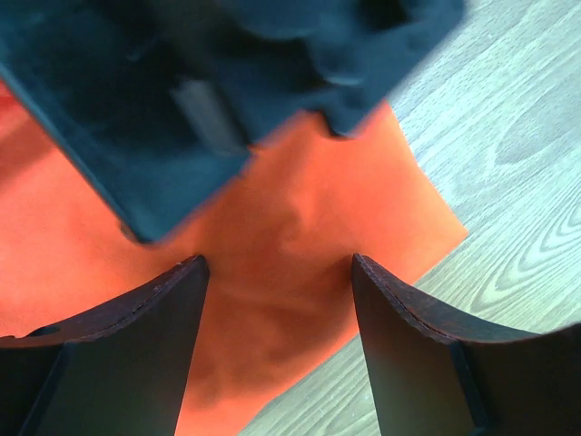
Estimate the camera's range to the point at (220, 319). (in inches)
about 6.3 inches
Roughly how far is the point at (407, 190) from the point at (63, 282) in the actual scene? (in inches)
about 6.1 inches
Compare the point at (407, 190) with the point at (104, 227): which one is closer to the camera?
the point at (104, 227)
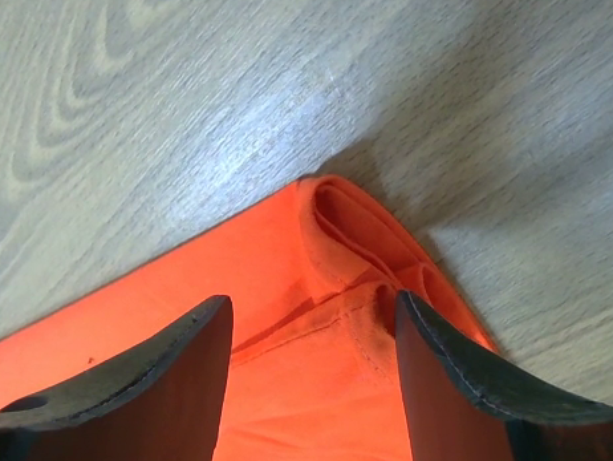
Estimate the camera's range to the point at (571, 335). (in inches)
about 6.4 inches
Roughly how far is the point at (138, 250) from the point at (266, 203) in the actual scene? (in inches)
about 2.5 inches
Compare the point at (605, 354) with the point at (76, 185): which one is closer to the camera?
the point at (605, 354)
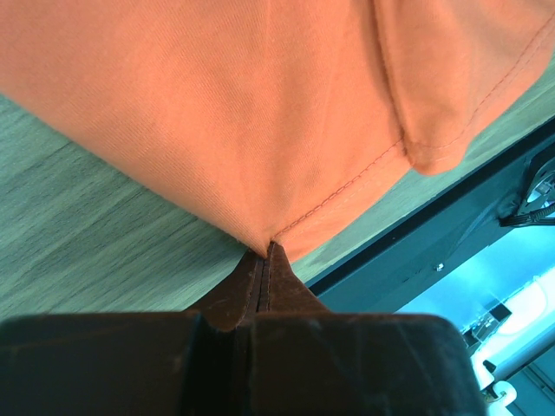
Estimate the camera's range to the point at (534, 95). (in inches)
about 7.3 inches
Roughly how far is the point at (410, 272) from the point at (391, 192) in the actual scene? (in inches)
about 4.7 inches
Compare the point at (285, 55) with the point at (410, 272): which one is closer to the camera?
the point at (285, 55)
